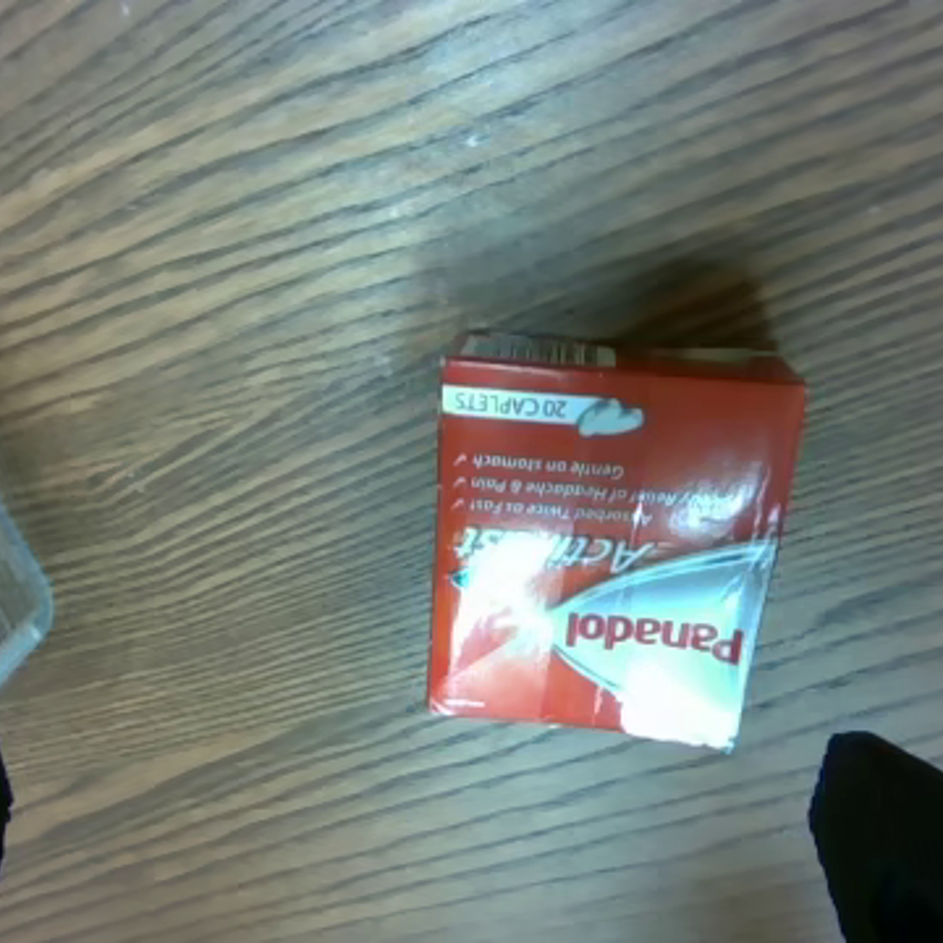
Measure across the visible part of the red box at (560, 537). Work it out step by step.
Physical size ≈ 6.2 cm
Edges: (437, 528), (774, 553)
Size in pixels = √((774 - 437)² + (553 - 528)²) = 338 px
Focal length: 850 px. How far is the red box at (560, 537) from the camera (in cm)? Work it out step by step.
Distance = focal length · physical size / size in pixels = 850 · 6.2 / 338 = 15.6 cm
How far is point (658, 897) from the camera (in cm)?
24.9
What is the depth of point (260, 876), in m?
0.278
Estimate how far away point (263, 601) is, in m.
0.237
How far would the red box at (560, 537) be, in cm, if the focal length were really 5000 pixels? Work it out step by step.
Distance = focal length · physical size / size in pixels = 5000 · 6.2 / 338 = 91.7 cm
